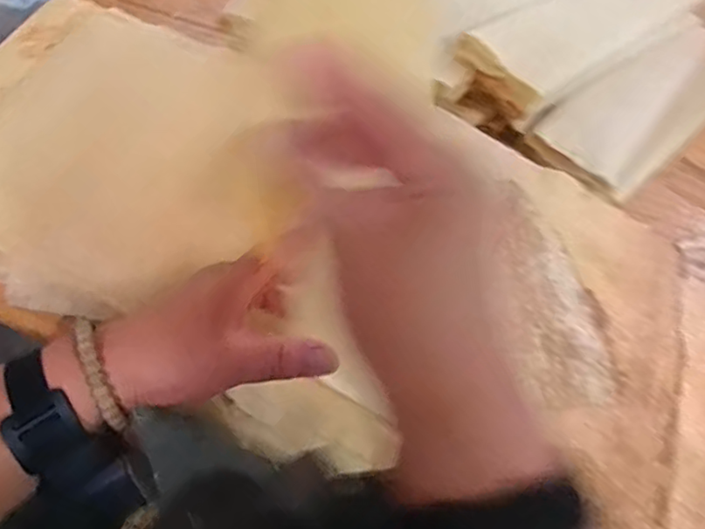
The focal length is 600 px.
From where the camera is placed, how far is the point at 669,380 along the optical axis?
521 millimetres

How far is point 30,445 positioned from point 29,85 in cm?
38.3

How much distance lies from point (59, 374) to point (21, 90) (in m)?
0.36

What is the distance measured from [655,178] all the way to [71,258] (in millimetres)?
547

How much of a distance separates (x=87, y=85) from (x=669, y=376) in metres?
0.55

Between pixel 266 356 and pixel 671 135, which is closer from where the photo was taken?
pixel 266 356

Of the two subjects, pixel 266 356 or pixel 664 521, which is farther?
pixel 664 521

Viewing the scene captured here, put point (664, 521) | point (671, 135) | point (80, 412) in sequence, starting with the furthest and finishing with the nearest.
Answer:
1. point (671, 135)
2. point (664, 521)
3. point (80, 412)

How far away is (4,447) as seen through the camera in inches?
11.45

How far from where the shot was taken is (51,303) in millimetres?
454

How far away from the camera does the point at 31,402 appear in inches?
11.73

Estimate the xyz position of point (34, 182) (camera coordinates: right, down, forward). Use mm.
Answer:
(-282, -72, 484)

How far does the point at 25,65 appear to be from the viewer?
1.812 ft

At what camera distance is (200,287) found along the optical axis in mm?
340

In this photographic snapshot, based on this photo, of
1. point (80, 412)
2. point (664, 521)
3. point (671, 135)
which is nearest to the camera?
point (80, 412)

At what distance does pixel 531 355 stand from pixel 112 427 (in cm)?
31.7

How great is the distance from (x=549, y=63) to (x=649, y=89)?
136 mm

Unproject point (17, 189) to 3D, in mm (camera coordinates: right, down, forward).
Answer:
(-294, -65, 478)

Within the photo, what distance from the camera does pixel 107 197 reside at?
1.627 feet

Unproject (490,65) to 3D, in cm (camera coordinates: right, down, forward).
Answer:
(12.3, -19.0, 59.0)

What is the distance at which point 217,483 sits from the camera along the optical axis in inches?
35.89

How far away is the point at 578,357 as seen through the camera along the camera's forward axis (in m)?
0.50
